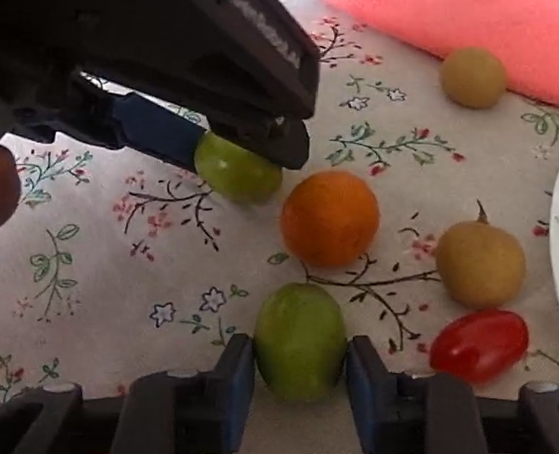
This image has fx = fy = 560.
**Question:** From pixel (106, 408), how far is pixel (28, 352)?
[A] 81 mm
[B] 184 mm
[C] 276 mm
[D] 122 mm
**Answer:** D

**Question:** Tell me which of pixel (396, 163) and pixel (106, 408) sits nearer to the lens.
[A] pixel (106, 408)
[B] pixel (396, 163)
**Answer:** A

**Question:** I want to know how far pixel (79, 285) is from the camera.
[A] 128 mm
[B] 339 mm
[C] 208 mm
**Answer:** C

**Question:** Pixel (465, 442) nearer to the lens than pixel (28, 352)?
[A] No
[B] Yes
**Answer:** B

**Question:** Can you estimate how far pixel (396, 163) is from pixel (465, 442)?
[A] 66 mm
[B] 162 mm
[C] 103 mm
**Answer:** B

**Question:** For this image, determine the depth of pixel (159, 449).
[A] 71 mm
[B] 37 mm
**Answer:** A

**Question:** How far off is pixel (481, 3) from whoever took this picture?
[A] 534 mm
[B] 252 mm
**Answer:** B

